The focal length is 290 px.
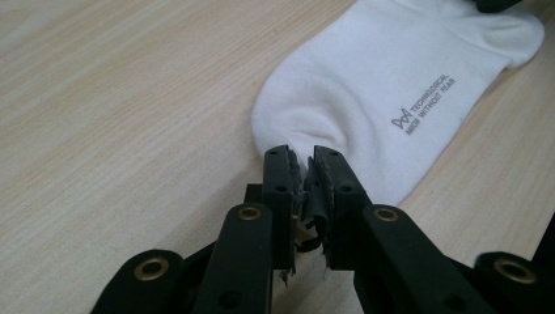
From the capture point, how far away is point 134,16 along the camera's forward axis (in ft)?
0.470

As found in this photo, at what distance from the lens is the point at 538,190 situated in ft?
0.413

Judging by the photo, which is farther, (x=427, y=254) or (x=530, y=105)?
(x=530, y=105)

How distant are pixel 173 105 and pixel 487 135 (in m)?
0.148

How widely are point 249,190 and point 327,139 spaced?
0.039 metres

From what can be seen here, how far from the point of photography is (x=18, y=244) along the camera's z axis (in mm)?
98

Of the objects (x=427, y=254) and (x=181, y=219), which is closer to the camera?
(x=427, y=254)

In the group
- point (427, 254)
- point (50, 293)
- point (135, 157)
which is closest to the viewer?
point (427, 254)

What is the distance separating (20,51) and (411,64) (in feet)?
0.613

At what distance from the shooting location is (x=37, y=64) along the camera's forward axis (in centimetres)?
12.7

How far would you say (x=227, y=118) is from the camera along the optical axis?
12.5cm

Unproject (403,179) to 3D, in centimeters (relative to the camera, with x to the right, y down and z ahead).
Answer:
(5.0, 0.9, 11.3)

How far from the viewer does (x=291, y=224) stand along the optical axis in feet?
0.236

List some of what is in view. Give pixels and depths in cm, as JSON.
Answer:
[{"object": "white ankle sock", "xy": [394, 79], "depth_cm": 14.1}]

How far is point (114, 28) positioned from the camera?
0.456ft

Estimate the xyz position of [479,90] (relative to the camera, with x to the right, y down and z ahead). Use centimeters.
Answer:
(10.4, -3.4, 14.5)

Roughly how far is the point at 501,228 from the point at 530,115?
0.067 metres

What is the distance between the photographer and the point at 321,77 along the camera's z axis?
0.118 meters
